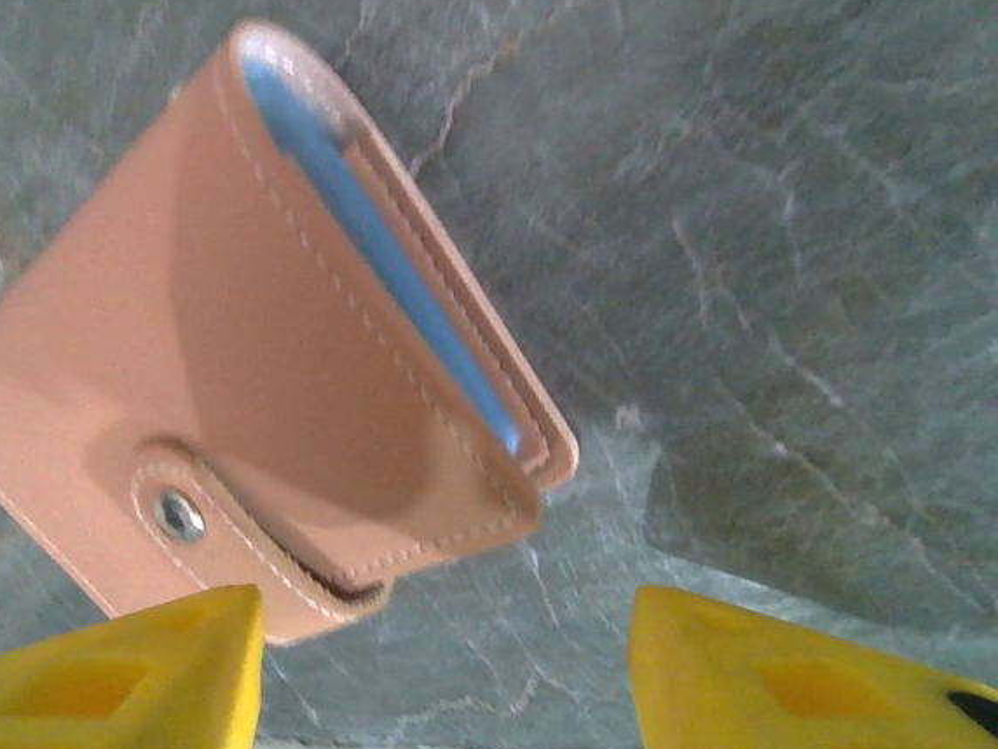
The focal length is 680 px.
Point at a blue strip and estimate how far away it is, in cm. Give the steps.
Location: (403, 281)
Edge pixels: (246, 62), (494, 391)
Size in pixels = √((494 - 246)² + (391 - 62)²) = 412 px
Actual size ≈ 5.4 cm
Distance = focal length · actual size / size in pixels = 680 · 5.4 / 412 = 8.9 cm
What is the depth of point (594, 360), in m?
0.10
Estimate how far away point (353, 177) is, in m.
0.09
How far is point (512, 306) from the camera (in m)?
0.10
